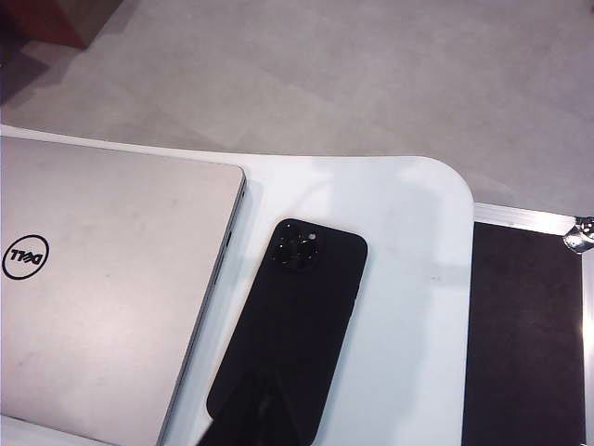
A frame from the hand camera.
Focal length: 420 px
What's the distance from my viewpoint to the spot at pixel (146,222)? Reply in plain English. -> The camera depth at the spot at pixel (146,222) is 0.356 m.
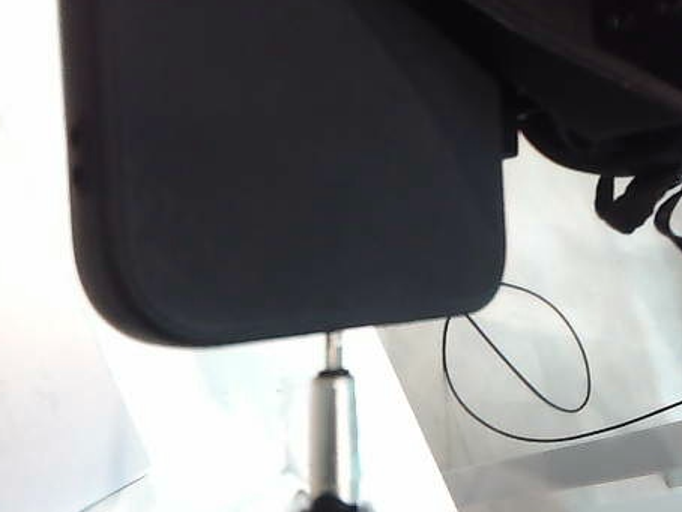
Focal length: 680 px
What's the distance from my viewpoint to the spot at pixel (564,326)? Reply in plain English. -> The camera depth at the spot at pixel (564,326) is 2.062 m.
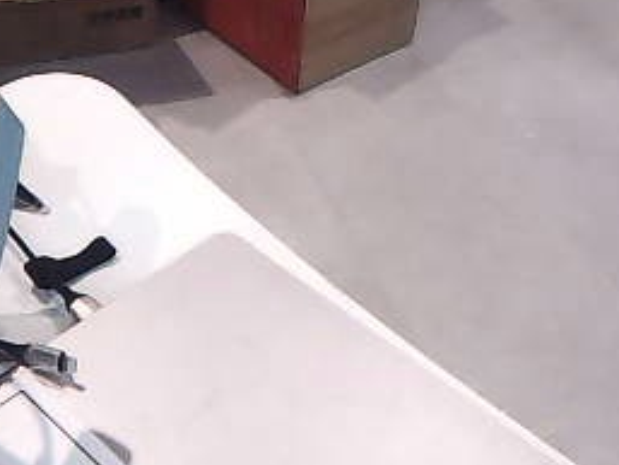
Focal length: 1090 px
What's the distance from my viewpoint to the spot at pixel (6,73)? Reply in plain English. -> The camera depth at the spot at pixel (6,73) is 1.797 m.
